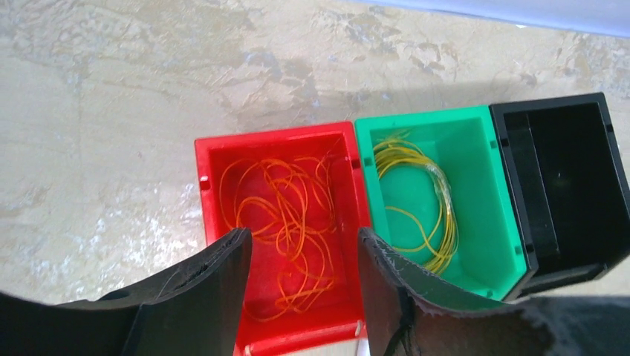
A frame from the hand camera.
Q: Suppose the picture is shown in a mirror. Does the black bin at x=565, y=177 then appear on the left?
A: yes
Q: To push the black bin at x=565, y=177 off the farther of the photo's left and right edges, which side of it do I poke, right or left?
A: right
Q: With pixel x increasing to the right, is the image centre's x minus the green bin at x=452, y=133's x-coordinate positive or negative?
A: negative
